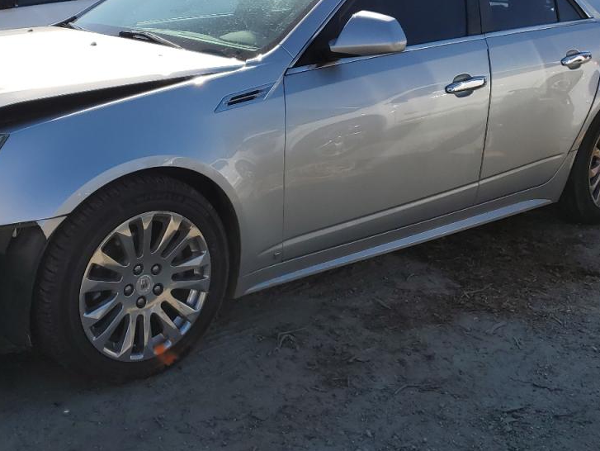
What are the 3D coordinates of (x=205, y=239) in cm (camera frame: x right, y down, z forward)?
(-38, 5, 312)

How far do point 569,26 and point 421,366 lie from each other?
2283 mm

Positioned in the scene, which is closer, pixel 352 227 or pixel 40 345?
pixel 40 345

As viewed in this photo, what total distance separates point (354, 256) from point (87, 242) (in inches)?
56.6

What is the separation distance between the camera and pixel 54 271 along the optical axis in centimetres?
271

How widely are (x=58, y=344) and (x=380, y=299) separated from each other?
5.80 feet

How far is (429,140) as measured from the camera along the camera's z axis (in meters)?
3.80

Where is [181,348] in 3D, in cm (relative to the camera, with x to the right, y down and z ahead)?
(-48, 50, 320)

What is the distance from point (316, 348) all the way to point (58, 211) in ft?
4.54

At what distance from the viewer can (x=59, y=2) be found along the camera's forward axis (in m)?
7.63

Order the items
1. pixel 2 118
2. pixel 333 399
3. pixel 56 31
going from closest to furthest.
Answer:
pixel 2 118, pixel 333 399, pixel 56 31

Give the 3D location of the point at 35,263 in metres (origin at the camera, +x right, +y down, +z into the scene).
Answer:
(-0.92, 0.13, 2.68)

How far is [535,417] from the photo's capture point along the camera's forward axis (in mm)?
3130

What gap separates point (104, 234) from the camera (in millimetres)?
2800

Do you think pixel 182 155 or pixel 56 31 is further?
pixel 56 31

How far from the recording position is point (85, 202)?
2.75 meters

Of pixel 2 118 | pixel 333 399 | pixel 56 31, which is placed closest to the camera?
pixel 2 118

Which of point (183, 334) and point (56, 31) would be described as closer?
point (183, 334)

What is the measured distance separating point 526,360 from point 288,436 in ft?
4.03

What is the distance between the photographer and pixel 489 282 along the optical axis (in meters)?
4.32

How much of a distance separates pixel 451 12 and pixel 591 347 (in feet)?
5.64

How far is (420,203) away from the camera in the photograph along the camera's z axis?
155 inches

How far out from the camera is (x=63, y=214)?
2.67 metres
